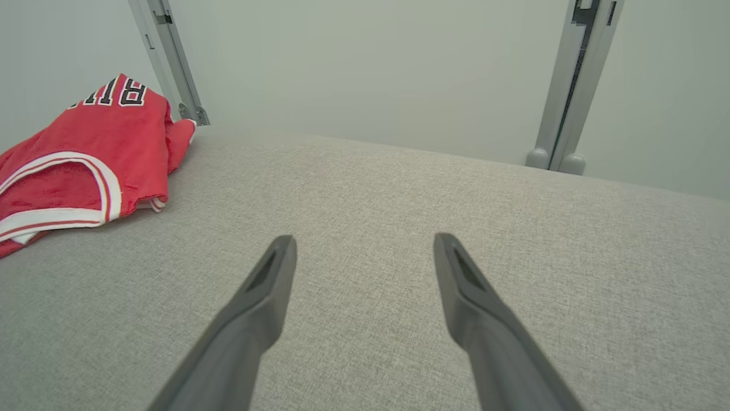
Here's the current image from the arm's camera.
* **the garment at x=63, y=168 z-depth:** 0.35 metres
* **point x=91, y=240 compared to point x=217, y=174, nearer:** point x=91, y=240
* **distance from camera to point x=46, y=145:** 0.35 metres
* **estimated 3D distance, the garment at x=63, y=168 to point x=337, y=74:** 0.60 metres
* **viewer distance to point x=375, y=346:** 0.22 metres
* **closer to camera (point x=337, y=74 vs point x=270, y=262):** point x=270, y=262
